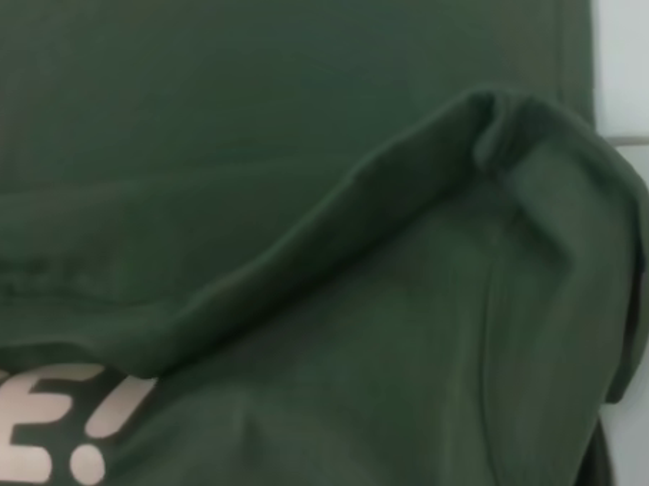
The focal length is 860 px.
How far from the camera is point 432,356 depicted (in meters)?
0.288

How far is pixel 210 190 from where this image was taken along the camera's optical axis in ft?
1.187

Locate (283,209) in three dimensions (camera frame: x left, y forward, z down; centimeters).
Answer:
(1.6, 34.4, -1.3)

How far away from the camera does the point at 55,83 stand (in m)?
0.436

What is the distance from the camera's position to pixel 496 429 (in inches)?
10.43

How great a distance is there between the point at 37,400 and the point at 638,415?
21.2 cm

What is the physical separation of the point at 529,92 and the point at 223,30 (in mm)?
158

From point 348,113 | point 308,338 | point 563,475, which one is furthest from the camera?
point 348,113

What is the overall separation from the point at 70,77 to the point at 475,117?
224 mm

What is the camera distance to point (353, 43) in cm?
38.5

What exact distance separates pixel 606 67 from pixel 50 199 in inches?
9.50

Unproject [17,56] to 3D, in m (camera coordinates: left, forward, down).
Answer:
(0.162, 0.460, -0.098)

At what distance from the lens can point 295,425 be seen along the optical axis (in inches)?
11.38

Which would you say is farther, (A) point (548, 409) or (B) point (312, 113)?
(B) point (312, 113)

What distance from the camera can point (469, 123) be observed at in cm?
30.8

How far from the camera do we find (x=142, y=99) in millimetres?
409

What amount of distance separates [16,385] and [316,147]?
15.1cm

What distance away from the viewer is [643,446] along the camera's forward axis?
25.3cm

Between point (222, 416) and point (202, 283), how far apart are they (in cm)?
5.8

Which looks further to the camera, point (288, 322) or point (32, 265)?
point (32, 265)

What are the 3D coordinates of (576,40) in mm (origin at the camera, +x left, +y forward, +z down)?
(-99, 344, -79)

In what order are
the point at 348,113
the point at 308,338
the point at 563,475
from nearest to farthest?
1. the point at 563,475
2. the point at 308,338
3. the point at 348,113

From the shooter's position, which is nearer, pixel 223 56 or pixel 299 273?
pixel 299 273
